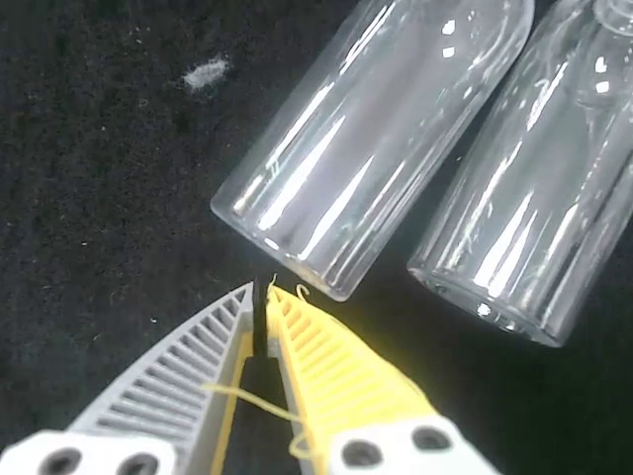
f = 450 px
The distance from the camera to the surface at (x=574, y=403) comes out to 13.5 cm.
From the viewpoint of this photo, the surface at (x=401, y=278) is 13.7 cm away.
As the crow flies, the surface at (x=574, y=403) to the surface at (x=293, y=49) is 13.7 cm.
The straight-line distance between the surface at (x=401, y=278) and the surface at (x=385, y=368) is 4.5 cm.
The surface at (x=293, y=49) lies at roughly 14.0 cm from the camera.
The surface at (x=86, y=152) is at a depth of 13.6 cm.
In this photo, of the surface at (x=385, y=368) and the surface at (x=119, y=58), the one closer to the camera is the surface at (x=385, y=368).
